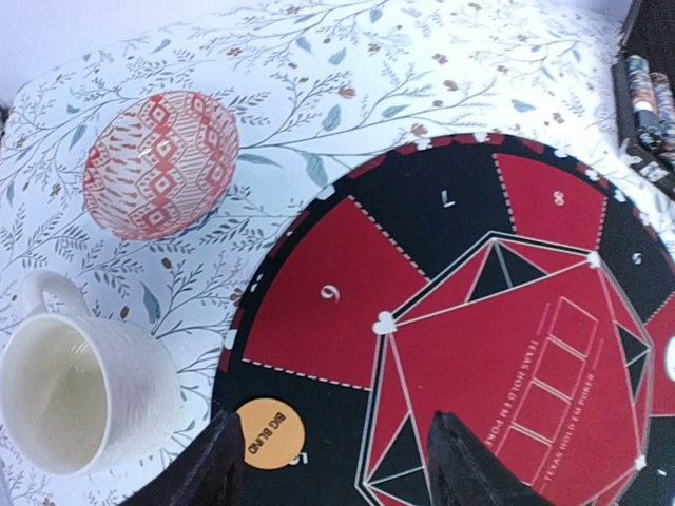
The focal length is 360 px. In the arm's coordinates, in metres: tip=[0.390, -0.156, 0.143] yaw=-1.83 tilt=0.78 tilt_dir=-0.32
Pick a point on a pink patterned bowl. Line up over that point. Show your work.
Pink patterned bowl: pixel (162, 160)
Spot straight below the gripper: (324, 395)
Offset right in the picture ~ -0.132 m
Offset up in the picture ~ 0.169 m
Picture right, in the arm's axes = (cos(yaw), sin(yaw)) = (cos(-1.83), sin(-1.83)) = (-0.256, -0.967)
Picture up, in the arm's axes = (-sin(yaw), cos(yaw)) = (0.967, -0.256)
Move = offset right * picture right + offset up * picture up = -0.132 * (-0.256, -0.967) + 0.169 * (0.967, -0.256) = (0.197, 0.084) m
Goal = tip + move = (0.390, -0.156) + (0.197, 0.084) = (0.587, -0.072) m
Distance to move = sqrt(0.197**2 + 0.084**2) = 0.214 m
Lined up before moving (within 0.02 m)? 0.214 >= 0.02, so no
